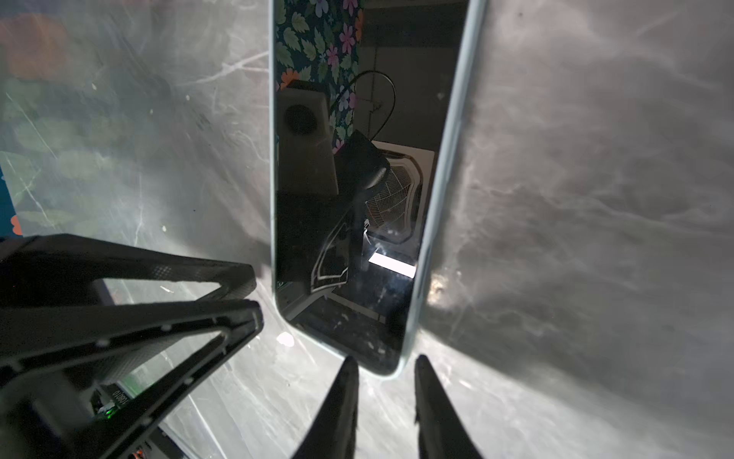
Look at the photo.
The distance between the lens and pixel (388, 204) is four inches.
Between pixel (630, 166) and pixel (462, 333), the one that lies farther from the camera is pixel (462, 333).
The camera sees pixel (433, 259) at a depth of four inches.
In camera coordinates, pixel (423, 53) has a depth of three inches.
